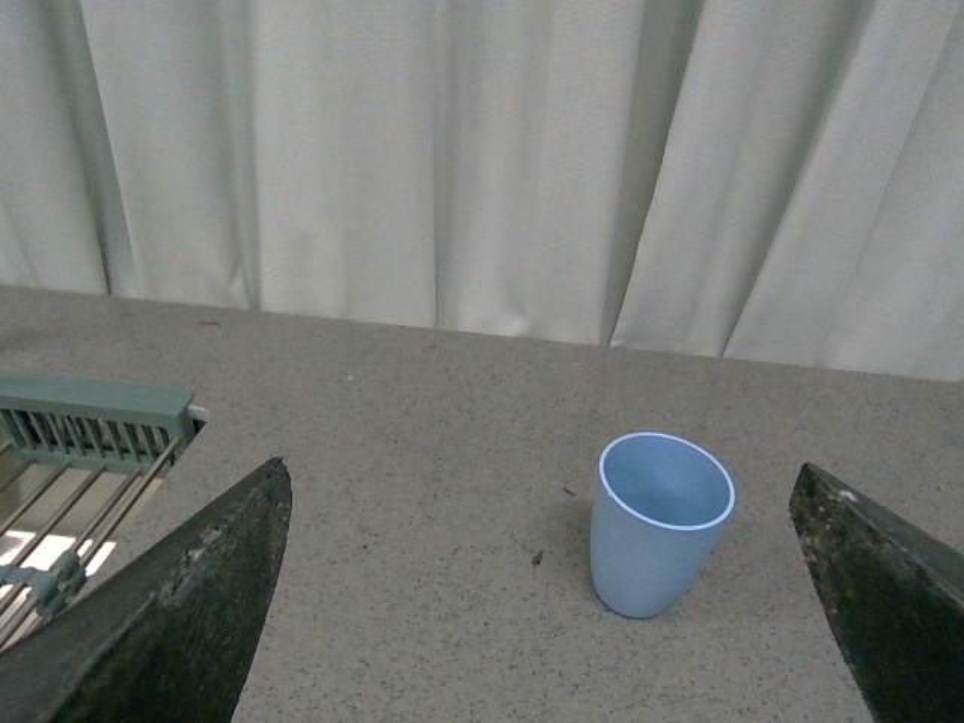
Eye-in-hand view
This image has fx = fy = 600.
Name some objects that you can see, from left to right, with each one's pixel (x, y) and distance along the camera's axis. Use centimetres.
- green dish rack: [73, 436]; 52.9 cm
- light blue cup: [663, 503]; 39.9 cm
- white curtain: [776, 179]; 57.5 cm

